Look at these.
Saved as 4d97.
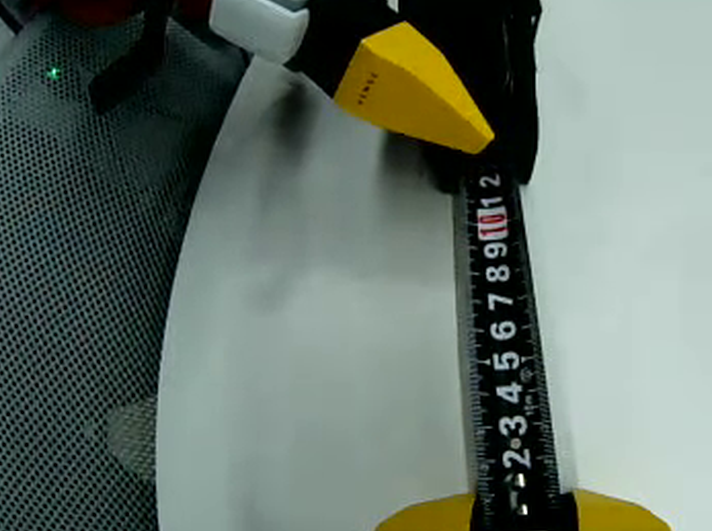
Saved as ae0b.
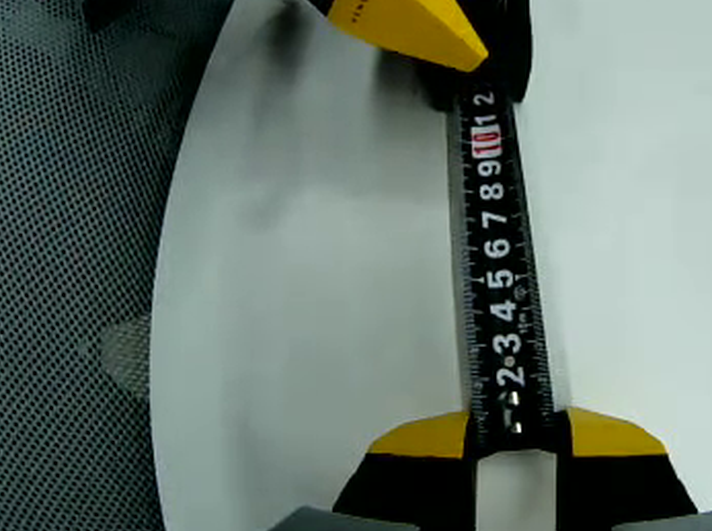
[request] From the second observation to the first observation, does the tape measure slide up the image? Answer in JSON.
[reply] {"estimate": "no"}
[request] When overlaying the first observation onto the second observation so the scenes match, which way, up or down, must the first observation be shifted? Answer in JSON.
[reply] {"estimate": "up"}
